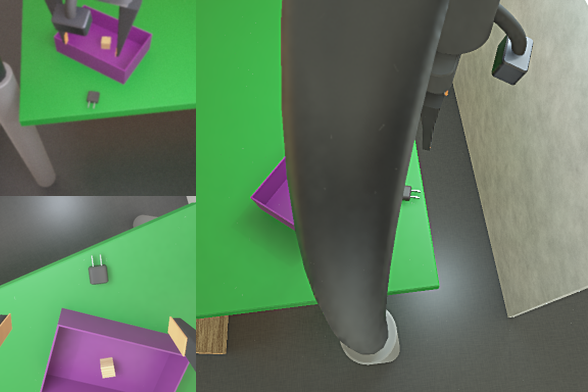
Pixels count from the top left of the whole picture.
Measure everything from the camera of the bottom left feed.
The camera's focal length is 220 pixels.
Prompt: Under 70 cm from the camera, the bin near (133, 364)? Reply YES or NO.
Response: YES

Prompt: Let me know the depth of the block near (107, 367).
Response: Maybe 38.8 cm.

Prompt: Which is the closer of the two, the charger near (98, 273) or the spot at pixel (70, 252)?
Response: That would be the charger near (98, 273).

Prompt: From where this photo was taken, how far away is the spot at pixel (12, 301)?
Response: Around 36.3 cm.

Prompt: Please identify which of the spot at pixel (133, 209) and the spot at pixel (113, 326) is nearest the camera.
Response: I'd say the spot at pixel (113, 326).

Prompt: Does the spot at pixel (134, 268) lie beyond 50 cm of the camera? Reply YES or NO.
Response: NO

